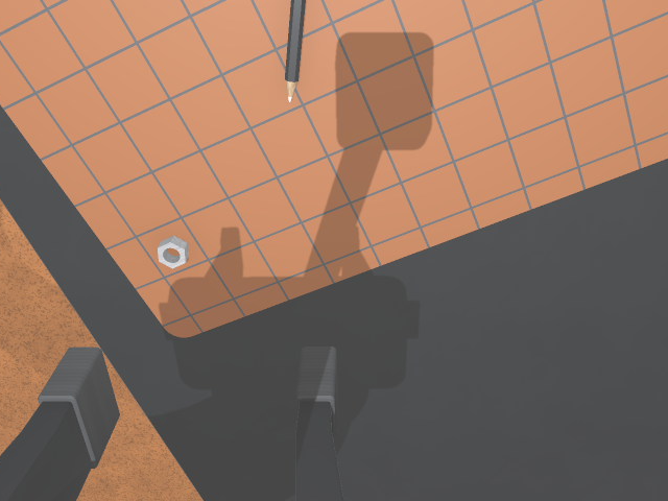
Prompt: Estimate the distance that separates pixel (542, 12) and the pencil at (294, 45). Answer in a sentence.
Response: The 3D distance between pixel (542, 12) and the pencil at (294, 45) comes to 15.0 cm.

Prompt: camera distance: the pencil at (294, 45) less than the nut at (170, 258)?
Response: Yes.

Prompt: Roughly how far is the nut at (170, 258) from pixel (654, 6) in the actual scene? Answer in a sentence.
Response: From the nut at (170, 258) to pixel (654, 6) it is 35.6 cm.

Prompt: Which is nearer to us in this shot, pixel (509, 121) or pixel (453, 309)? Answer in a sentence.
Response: From the camera's viewpoint, the closer of pixel (509, 121) and pixel (453, 309) is pixel (509, 121).

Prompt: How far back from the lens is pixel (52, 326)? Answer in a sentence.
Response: Pixel (52, 326) is at a depth of 155.8 cm.

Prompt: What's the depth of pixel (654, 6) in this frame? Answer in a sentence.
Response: Pixel (654, 6) lies at roughly 36.5 cm from the camera.

